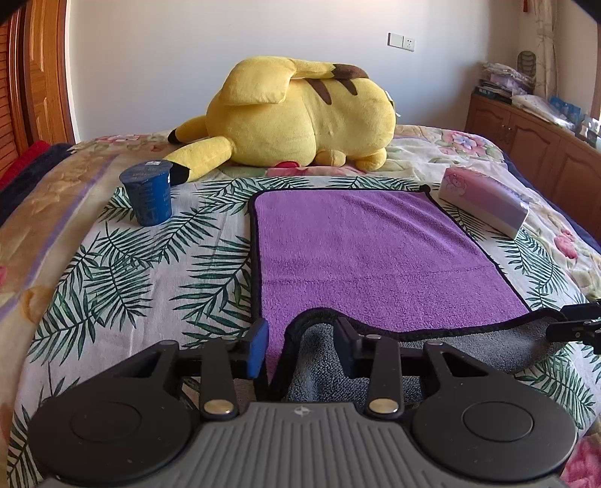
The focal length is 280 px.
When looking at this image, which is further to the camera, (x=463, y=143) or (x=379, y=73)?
(x=379, y=73)

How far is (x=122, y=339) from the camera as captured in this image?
0.597 ft

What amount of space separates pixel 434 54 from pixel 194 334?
183.8 centimetres

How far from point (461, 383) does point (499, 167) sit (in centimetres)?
92.1

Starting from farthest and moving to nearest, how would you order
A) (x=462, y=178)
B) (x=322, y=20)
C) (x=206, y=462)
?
(x=322, y=20) → (x=462, y=178) → (x=206, y=462)

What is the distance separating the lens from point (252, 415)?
0.06 meters

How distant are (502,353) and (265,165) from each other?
455 millimetres

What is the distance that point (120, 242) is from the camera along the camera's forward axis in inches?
10.80

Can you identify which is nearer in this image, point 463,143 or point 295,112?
point 295,112

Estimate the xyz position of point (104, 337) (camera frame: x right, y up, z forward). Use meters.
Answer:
(-0.163, -0.063, 0.180)

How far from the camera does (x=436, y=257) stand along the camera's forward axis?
0.29m

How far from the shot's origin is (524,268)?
0.29 meters

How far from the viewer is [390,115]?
0.50 meters

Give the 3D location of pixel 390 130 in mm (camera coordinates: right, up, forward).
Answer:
(178, 267, 513)

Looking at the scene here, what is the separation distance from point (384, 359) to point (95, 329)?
0.747 ft

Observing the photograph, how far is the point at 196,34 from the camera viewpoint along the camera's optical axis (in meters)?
0.99

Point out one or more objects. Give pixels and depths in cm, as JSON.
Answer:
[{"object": "purple towel", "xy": [368, 255], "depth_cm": 28.0}, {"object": "blue cup", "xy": [148, 192], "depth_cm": 27.7}, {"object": "big yellow plush toy", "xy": [301, 116], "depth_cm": 46.2}, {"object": "tissue pack", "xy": [488, 199], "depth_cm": 35.8}]

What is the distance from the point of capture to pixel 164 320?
0.20m
